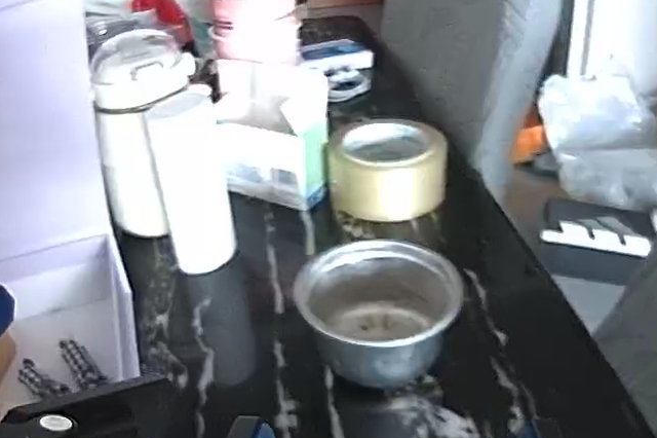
[request] In screen terms, is the steel bowl located at <379, 300> up or down from the tape roll?
[reply] Down.
[request] Would the tape roll be too wide to fit between fingers spread 5.1 cm apart?
[reply] Yes.
